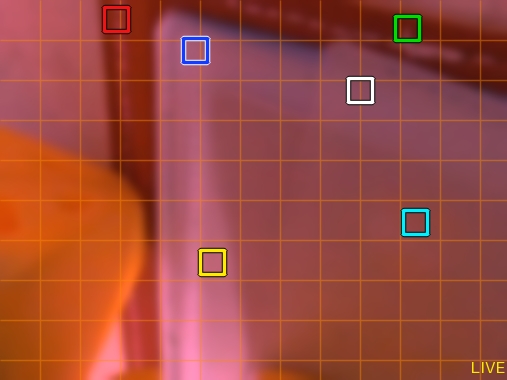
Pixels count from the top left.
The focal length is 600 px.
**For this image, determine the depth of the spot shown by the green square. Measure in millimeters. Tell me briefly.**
Maybe 65 mm.

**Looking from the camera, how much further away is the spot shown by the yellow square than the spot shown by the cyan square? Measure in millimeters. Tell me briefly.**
23 mm more distance.

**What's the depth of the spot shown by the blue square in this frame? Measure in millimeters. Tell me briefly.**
79 mm, roughly.

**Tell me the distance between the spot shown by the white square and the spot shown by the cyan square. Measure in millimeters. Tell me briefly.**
Estimated: 18 mm.

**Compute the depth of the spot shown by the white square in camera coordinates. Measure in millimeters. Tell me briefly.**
About 70 mm.

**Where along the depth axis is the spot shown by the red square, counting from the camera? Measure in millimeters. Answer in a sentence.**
I'd estimate 86 mm.

